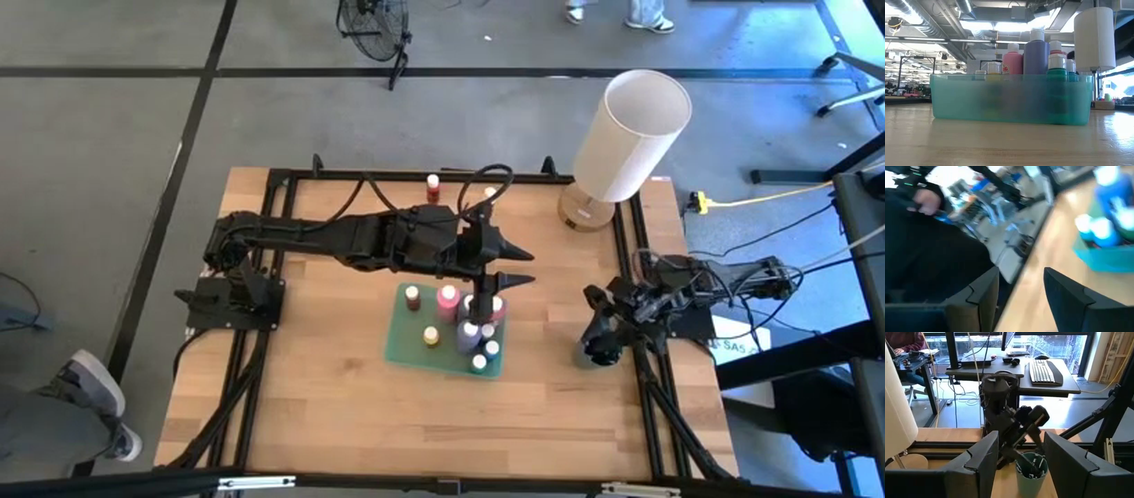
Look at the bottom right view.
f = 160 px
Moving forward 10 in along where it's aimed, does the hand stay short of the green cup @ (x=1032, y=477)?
No
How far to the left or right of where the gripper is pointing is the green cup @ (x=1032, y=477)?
Right by 53 mm
